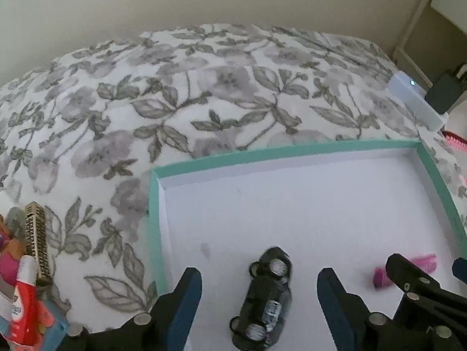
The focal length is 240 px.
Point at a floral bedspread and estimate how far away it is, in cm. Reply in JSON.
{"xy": [71, 137], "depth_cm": 20.9}
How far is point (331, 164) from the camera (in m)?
0.228
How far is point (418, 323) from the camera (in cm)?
9.0
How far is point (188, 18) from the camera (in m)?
0.332
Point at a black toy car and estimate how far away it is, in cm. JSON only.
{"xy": [257, 328], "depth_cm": 13.2}
